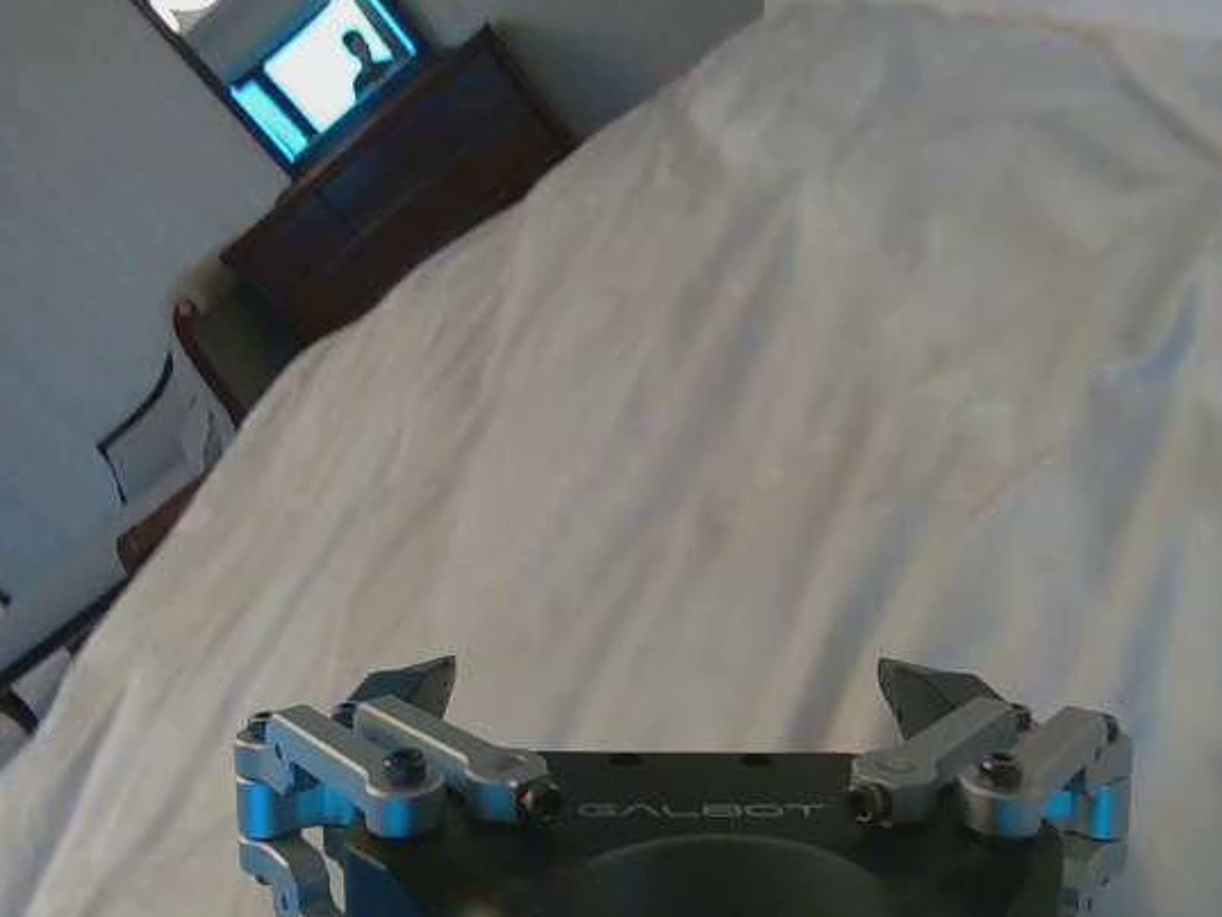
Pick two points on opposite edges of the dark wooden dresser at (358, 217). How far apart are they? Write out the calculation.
Physical span ≈ 112.4 cm
Edges: (258, 293), (532, 88)
Apparent span = √((532 − 258)² + (293 − 88)²) = 342 px
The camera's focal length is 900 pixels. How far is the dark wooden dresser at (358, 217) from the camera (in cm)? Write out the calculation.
Distance from the camera = focal length × physical span / apparent span = 900 × 112.4 / 342 = 295.8 cm
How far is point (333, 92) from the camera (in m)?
3.135
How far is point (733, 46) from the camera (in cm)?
122.6
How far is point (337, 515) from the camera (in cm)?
74.8
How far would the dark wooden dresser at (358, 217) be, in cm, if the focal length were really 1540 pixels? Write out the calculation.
Distance from the camera = focal length × physical span / apparent span = 1540 × 112.4 / 342 = 506.1 cm
